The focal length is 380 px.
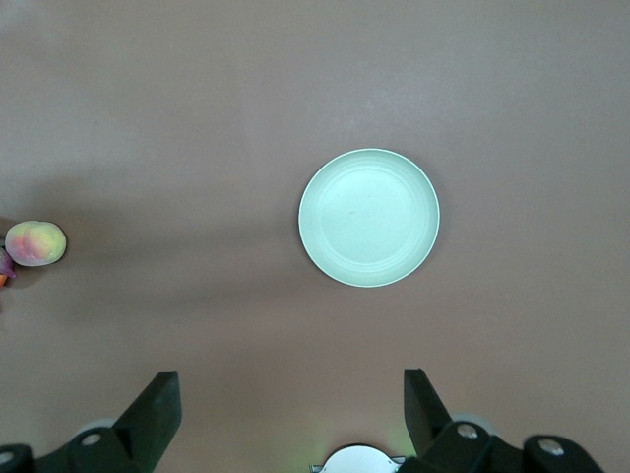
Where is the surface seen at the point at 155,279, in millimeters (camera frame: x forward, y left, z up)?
(670, 287, -73)

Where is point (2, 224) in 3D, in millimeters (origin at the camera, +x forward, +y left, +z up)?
(658, 549, 24)

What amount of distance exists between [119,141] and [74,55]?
0.144 m

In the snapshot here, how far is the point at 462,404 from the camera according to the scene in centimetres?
69.8

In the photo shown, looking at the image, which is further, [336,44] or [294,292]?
[294,292]

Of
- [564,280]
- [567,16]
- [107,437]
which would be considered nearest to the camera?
[107,437]

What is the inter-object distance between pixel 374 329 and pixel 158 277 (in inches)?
15.40

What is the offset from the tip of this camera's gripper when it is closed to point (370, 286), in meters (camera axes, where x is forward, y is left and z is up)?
(0.474, -0.100, -0.021)

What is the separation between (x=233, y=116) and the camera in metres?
0.605

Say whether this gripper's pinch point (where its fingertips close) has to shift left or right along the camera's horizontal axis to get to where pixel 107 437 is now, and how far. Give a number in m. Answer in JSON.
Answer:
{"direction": "left", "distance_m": 0.047}

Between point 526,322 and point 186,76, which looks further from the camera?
point 526,322

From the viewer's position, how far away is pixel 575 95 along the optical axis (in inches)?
22.68

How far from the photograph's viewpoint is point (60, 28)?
587 millimetres

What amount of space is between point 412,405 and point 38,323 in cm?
79.3

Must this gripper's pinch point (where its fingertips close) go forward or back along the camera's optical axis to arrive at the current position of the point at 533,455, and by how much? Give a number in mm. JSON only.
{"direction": "back", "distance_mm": 71}

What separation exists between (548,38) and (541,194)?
0.762 feet

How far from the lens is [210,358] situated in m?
0.699

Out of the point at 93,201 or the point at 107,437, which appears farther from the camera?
the point at 93,201

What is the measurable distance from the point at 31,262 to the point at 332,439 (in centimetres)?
61.3

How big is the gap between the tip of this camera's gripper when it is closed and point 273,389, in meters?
0.591

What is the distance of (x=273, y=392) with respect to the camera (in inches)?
27.90

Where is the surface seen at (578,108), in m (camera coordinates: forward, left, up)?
(0.580, -0.401, 0.199)

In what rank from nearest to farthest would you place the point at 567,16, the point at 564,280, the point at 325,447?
the point at 567,16 → the point at 564,280 → the point at 325,447

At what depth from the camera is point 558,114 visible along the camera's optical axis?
58.3 centimetres

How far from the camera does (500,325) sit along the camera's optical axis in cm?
66.2

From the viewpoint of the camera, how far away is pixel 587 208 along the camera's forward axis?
612mm

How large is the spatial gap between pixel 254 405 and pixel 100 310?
13.06 inches
